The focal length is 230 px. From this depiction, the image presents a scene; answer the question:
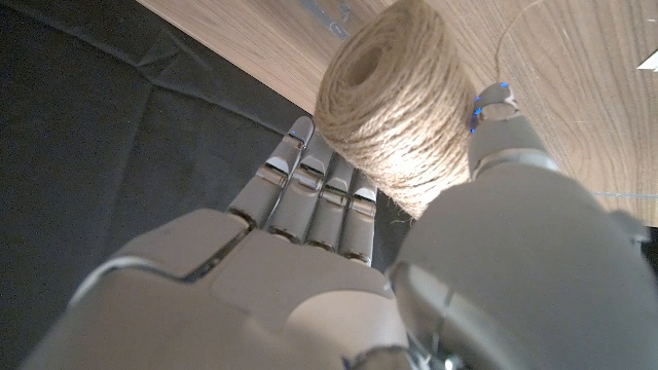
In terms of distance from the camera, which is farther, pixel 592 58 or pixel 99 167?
pixel 99 167

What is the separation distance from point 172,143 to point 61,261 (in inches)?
9.60

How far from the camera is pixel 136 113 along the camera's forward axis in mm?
407

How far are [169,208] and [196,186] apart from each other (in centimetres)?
6.0

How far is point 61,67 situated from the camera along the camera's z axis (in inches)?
14.15

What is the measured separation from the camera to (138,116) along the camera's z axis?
1.342ft

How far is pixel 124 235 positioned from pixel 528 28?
0.639 m

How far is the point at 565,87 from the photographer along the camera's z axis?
10.87 inches

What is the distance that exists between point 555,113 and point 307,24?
1.197 ft

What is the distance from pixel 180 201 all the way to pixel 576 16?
0.595 metres

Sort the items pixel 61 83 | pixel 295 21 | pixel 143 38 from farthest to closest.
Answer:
pixel 143 38 > pixel 61 83 > pixel 295 21

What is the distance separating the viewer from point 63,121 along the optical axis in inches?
14.36

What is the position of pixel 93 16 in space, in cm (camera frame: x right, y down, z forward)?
(-39.1, -26.5, 37.3)

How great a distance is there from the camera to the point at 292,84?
479 mm

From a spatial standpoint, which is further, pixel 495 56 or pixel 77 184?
pixel 77 184

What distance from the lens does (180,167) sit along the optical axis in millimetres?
444

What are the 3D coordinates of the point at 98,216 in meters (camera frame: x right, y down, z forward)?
(-0.403, 0.037, 0.392)

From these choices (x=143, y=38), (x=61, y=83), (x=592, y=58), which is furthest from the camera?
(x=143, y=38)

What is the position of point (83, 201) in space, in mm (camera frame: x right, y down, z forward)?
(-417, 14, 382)

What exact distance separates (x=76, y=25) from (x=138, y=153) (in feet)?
0.644

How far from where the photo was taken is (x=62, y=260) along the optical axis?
0.374 m

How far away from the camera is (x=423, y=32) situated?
3.26 inches

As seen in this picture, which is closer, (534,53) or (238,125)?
(534,53)
